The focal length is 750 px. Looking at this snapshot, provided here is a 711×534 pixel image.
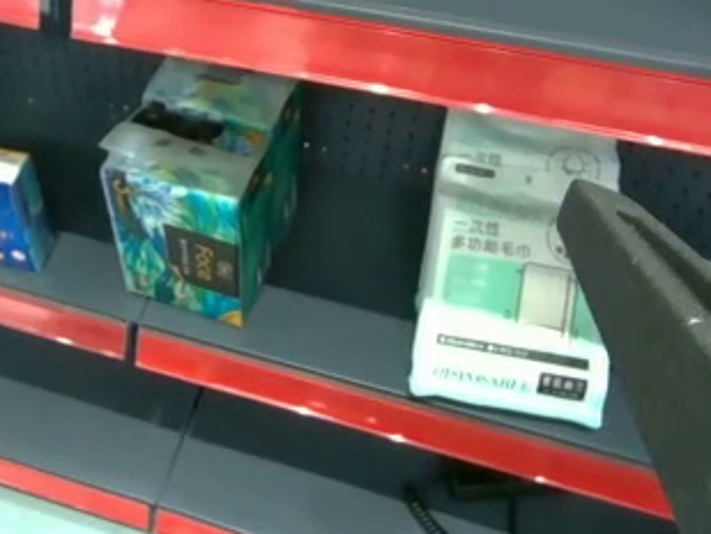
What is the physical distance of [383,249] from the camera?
32.36 inches

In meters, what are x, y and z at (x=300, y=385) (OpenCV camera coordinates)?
(-0.053, 0.111, 0.710)

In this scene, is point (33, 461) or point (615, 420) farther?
point (33, 461)

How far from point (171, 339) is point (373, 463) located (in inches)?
16.60

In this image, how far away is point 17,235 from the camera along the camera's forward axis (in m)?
0.689

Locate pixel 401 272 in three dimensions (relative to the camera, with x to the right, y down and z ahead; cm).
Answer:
(4.5, 0.6, 80.9)

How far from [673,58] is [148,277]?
47.5cm

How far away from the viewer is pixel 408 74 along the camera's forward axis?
44.7 centimetres

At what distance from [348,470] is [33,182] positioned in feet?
1.862

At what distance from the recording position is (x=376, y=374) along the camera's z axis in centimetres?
72.6

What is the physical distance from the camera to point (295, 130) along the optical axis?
75.4 centimetres

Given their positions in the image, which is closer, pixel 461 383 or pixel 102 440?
pixel 461 383

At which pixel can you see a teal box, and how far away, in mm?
(201, 189), 608 mm

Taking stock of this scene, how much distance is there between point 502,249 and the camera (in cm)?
72.9

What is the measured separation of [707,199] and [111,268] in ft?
1.998

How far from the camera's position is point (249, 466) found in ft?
3.266

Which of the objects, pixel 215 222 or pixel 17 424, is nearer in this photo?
pixel 215 222

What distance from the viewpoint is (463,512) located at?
1016 mm
